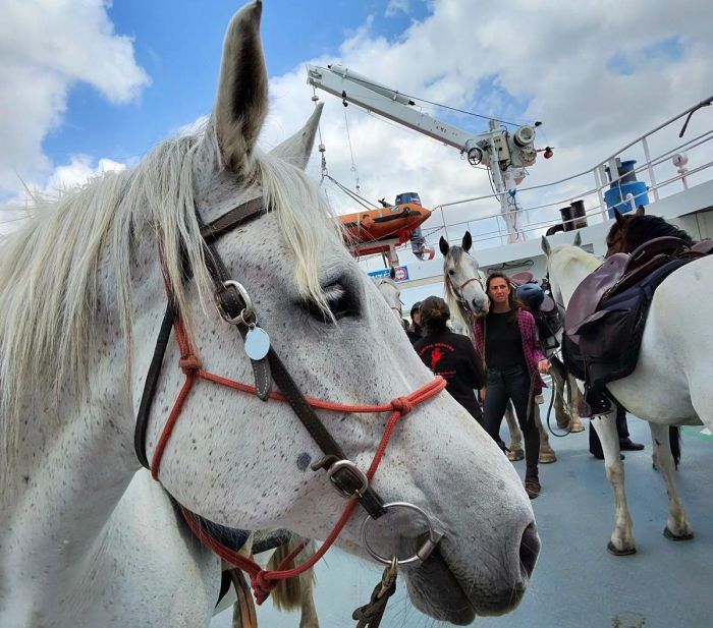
width of the metal halter ring at column 422, row 551?
(A) 13.4 centimetres
(B) 8.1 centimetres
B
Looking at this photo, what's the depth of the metal halter ring at column 422, row 551?
(A) 52.3 centimetres
(B) 16.7 centimetres
(C) 35.7 centimetres
(D) 24.4 centimetres
A
What is the true 3D distance from the metal halter ring at column 422, row 551 to the buckle on strap at column 343, row 476?
(A) 1.1 centimetres
(B) 2.3 centimetres
(C) 4.9 centimetres
(D) 10.6 centimetres
D
